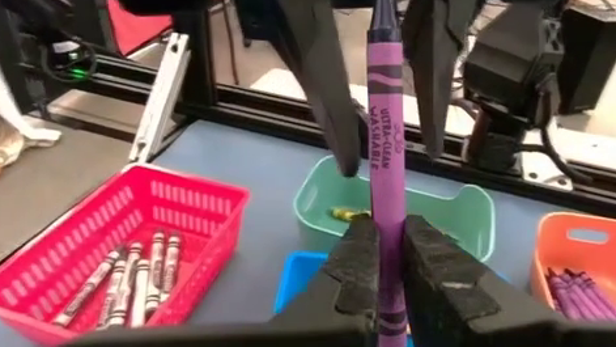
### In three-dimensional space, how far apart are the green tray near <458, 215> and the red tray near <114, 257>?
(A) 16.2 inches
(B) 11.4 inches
(B)

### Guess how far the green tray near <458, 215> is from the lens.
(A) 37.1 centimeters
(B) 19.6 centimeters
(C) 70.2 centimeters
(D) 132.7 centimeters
(A)

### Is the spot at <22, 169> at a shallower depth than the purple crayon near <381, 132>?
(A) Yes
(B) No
(B)

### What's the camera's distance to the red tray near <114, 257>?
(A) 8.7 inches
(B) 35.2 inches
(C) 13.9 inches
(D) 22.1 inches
(C)

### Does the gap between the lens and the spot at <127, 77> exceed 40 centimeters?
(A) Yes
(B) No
(A)

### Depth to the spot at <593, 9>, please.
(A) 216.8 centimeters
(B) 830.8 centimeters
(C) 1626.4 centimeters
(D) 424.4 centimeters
(A)

